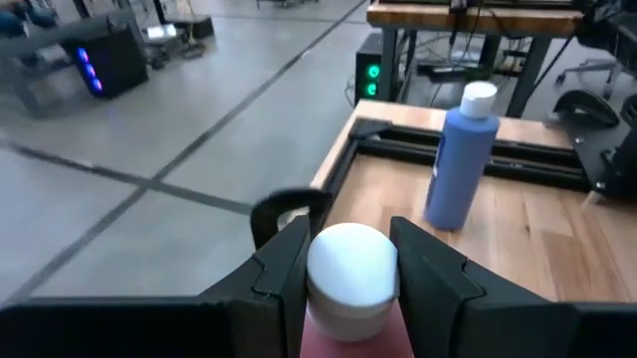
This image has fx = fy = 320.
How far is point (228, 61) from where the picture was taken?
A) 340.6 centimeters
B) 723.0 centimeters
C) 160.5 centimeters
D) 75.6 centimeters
A) 340.6 centimeters

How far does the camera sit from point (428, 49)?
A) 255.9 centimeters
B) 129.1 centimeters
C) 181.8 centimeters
A) 255.9 centimeters

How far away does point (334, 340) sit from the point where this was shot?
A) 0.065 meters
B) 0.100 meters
B) 0.100 meters

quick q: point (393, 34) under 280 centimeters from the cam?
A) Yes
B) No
A) Yes

